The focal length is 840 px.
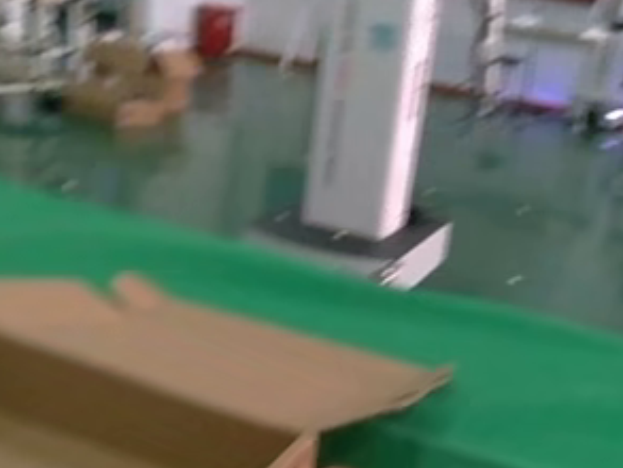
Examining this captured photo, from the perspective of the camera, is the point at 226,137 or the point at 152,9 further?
the point at 152,9

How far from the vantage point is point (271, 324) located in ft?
2.328

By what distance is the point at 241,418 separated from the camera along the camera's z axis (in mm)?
465

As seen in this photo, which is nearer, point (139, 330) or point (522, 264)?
point (139, 330)

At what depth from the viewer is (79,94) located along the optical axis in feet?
16.970

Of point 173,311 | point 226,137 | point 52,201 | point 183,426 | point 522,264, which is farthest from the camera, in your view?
point 226,137

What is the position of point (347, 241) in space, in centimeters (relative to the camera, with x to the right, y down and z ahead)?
(11.8, 2.6, 263.2)

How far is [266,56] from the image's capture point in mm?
7210

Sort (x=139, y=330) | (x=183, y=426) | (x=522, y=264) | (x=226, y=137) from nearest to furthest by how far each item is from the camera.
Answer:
(x=183, y=426) < (x=139, y=330) < (x=522, y=264) < (x=226, y=137)

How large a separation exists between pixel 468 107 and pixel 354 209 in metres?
3.444

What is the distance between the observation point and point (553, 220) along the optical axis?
4046 millimetres

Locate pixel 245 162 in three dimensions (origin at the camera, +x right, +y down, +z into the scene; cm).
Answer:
(-32.9, -36.0, 443.6)

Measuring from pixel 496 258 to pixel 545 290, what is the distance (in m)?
0.337

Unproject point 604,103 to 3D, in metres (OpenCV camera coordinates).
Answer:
(2.113, -0.942, 5.899)

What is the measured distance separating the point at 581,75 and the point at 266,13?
2611 millimetres

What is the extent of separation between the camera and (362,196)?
264.0cm

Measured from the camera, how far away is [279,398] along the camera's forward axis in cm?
52.1

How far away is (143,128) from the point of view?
16.108 ft

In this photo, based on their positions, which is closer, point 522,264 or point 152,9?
point 522,264

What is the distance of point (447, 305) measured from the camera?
2.509 ft

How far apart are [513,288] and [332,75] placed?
1153mm

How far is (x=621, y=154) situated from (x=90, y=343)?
563.2cm

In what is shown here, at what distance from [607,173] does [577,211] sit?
3.264ft
